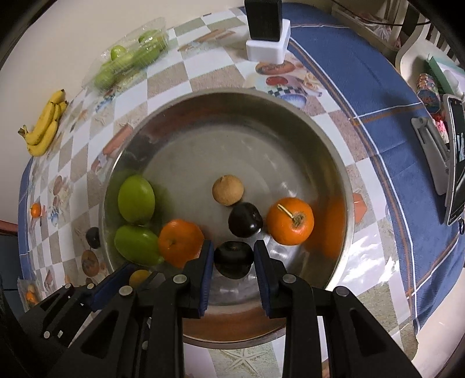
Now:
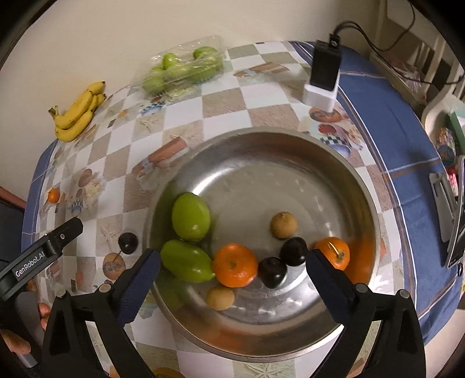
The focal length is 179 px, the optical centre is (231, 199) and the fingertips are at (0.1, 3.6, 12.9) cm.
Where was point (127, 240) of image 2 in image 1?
[93, 234]
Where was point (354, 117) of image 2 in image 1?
[310, 65]
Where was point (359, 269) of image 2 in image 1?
[330, 234]
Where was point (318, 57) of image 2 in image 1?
[251, 8]
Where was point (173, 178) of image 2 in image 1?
[115, 164]
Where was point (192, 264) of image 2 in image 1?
[142, 248]
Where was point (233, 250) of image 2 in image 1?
[174, 226]
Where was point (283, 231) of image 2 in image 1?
[225, 195]
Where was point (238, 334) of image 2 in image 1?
[203, 318]
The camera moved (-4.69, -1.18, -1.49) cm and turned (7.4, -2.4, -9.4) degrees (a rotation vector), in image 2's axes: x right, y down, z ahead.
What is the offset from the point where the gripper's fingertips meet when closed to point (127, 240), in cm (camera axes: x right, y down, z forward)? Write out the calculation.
Same point in image 1: (93, 234)
Lens distortion: too large to triangulate
Depth ~ 18.6 cm
Right of the camera ~ -12.5 cm
Down from the camera ~ 4.8 cm
Offset = (right, down, depth) - fingertips = (-12.5, 4.8, 18.6) - (0.1, 3.6, 12.9) = (-12.6, 1.2, 5.7) cm
Would the fingertips close on that exact spot? no
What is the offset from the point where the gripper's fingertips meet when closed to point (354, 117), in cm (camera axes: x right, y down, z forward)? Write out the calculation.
Same point in image 1: (310, 65)
Lens distortion: too large to triangulate
Depth ~ 20.3 cm
Right of the camera ~ 18.6 cm
Down from the camera ~ -12.6 cm
Offset = (right, down, depth) - fingertips = (18.6, -12.6, 20.3) - (0.1, 3.6, 12.9) = (18.5, -16.2, 7.4) cm
Would the fingertips close on that exact spot? no
